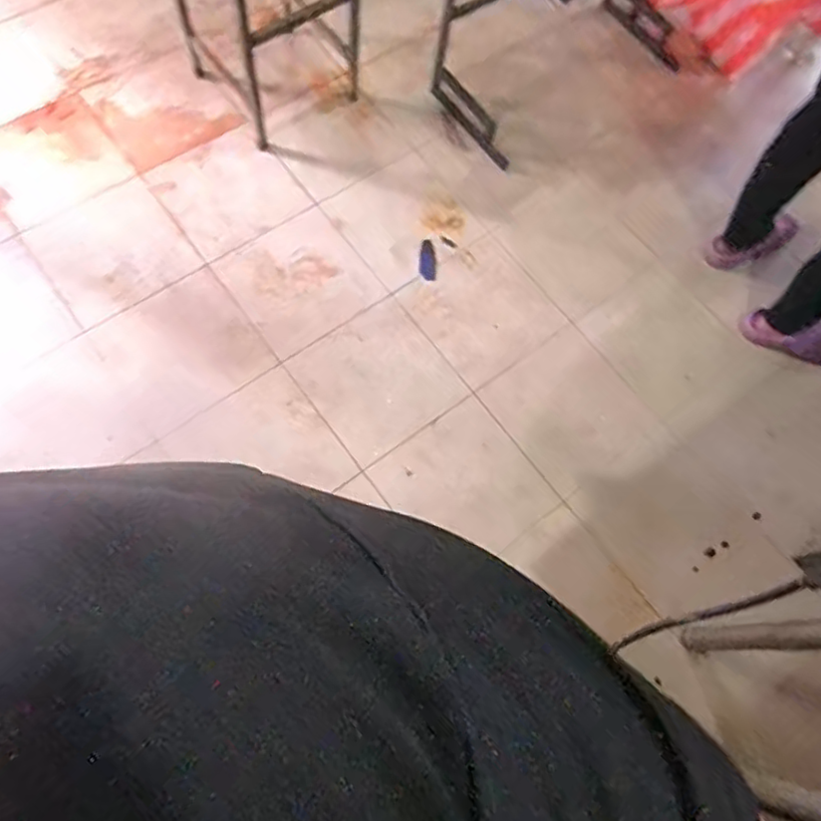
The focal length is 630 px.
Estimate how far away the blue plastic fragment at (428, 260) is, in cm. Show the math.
Edges: (428, 238), (428, 281)
Physical size: about 9.9 cm
Size in pixels = 281 - 238 = 43 px
Depth = focal length * physical size / size in pixels = 630 * 9.9 / 43 = 145.0 cm
